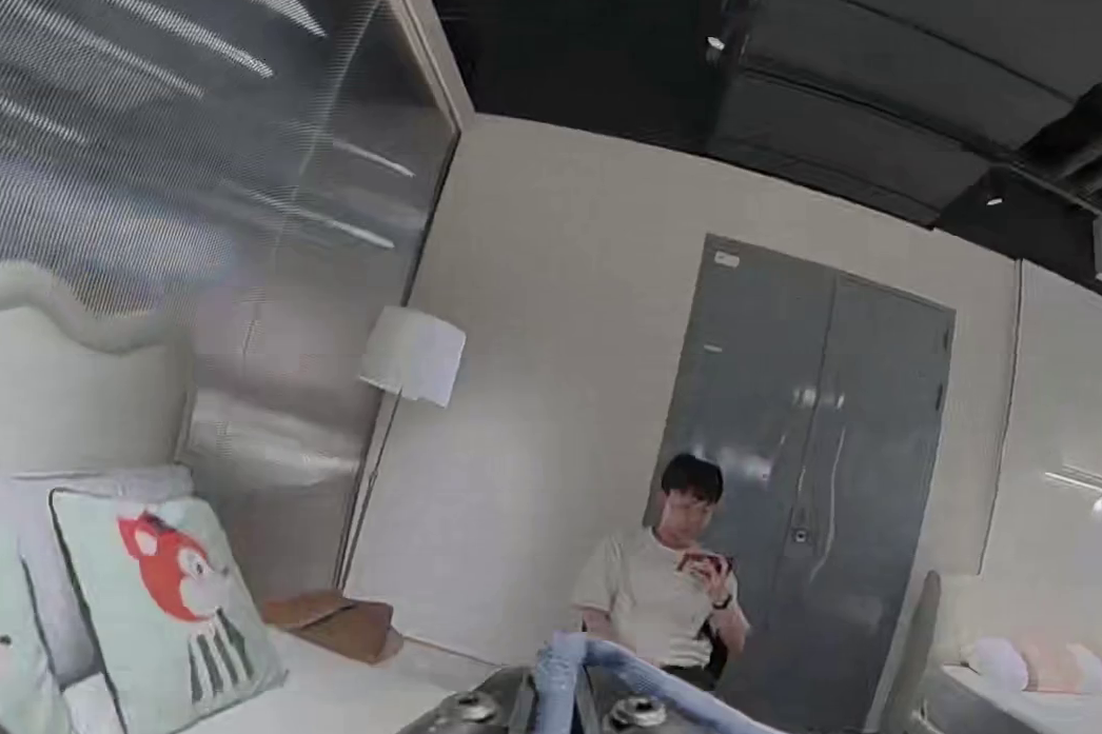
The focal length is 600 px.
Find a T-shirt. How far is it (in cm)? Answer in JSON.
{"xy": [635, 581], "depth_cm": 180.4}
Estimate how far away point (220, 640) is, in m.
0.880
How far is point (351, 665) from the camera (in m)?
1.211
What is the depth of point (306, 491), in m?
2.222
